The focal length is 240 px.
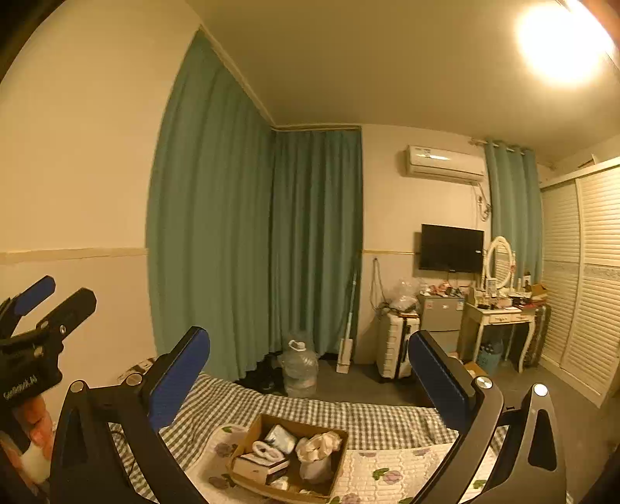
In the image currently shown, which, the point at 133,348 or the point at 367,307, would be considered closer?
the point at 133,348

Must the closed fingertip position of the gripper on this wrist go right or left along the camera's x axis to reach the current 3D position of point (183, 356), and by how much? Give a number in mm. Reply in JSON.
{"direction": "left", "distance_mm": 51}

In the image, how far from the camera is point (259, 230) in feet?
6.88

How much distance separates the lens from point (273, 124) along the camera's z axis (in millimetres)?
2240

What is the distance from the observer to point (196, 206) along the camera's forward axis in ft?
3.85

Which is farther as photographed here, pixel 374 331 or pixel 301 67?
pixel 374 331

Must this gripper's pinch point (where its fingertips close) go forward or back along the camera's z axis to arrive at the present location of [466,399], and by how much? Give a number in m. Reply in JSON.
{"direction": "back", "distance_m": 0.073}

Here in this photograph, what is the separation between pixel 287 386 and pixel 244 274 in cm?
94.2

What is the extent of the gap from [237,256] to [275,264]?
2.196ft

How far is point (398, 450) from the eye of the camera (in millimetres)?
437

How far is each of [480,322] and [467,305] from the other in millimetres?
258

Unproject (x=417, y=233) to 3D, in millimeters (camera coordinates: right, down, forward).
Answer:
(1038, -262, 2126)

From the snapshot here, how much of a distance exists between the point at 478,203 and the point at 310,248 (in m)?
1.85

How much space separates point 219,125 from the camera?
1.28 meters

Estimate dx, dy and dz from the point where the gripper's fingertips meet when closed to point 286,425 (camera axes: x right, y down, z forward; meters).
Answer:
(-0.057, 0.350, 0.333)

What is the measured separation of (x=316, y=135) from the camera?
2.31m

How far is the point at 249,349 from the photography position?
1.90m

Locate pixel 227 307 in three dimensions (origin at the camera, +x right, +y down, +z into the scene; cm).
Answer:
(-57.0, 32.2, 155.9)

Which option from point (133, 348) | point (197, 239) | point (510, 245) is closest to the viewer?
point (133, 348)

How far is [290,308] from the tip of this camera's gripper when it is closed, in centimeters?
230.7

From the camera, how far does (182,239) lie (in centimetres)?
108.3

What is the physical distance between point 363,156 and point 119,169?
85.52 inches

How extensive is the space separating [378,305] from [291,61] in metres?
2.21

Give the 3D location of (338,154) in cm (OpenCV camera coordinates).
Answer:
(28.9, -108.7, 228.5)

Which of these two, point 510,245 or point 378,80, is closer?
point 378,80

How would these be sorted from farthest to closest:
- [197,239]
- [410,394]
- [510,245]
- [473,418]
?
[510,245], [410,394], [197,239], [473,418]

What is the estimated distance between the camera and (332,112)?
2.02 meters
